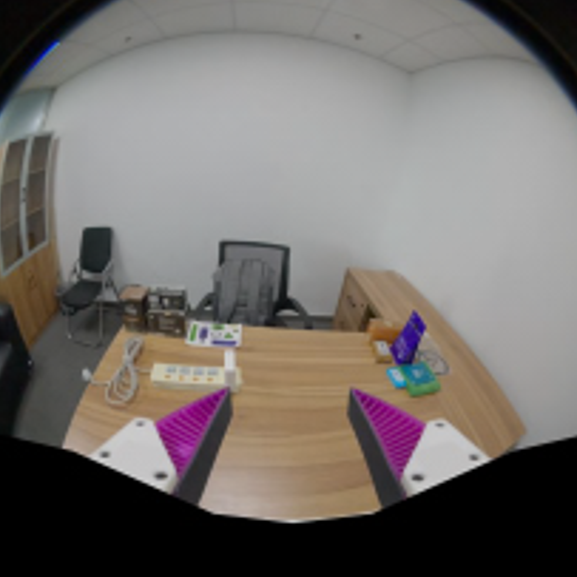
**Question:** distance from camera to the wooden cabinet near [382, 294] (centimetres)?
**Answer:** 138.3 centimeters.

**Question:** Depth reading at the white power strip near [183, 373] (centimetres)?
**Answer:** 62.5 centimeters.

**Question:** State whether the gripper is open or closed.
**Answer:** Open

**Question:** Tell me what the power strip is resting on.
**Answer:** The wooden desk

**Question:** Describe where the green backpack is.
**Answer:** The backpack is grey, not green; it's on the office chair.

